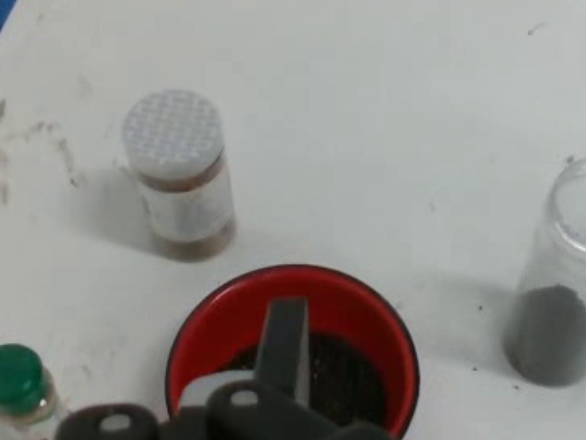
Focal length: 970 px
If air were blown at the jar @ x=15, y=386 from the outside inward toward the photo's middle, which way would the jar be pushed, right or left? right
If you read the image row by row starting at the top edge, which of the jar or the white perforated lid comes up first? the white perforated lid
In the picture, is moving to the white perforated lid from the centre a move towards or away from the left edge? towards
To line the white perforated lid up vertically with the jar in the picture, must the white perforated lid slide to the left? yes
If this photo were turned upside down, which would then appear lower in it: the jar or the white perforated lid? the white perforated lid
